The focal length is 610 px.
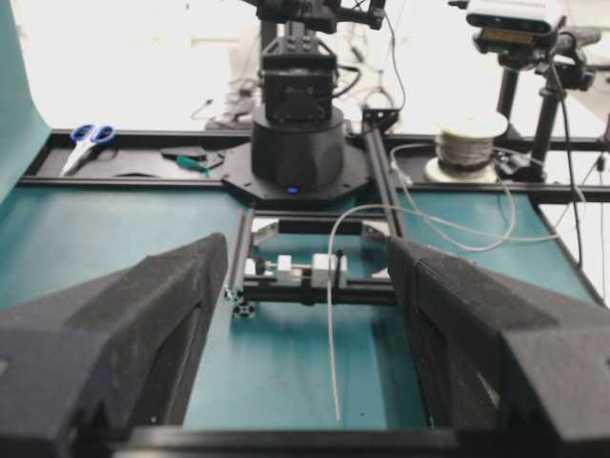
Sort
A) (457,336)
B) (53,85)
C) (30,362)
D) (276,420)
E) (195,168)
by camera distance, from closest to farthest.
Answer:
1. (30,362)
2. (457,336)
3. (276,420)
4. (195,168)
5. (53,85)

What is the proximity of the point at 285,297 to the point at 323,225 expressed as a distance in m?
0.147

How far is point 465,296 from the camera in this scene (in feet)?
0.358

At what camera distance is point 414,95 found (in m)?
1.218

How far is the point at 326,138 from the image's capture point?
770 millimetres

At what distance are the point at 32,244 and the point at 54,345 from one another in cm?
64.7

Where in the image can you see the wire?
[331,325]

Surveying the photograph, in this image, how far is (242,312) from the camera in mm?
583

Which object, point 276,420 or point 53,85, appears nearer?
point 276,420

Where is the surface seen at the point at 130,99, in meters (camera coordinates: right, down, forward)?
(-0.319, -0.243, 1.178)

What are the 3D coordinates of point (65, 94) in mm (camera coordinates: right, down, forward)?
(-454, -257, 1198)

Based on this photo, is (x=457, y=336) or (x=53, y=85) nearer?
(x=457, y=336)

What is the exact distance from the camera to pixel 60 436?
0.287 feet

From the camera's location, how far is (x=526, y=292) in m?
0.110

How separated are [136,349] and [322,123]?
0.688 meters

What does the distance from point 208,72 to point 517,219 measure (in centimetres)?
83.2

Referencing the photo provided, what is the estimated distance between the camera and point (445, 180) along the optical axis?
843 millimetres

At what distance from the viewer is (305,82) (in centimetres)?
74.3
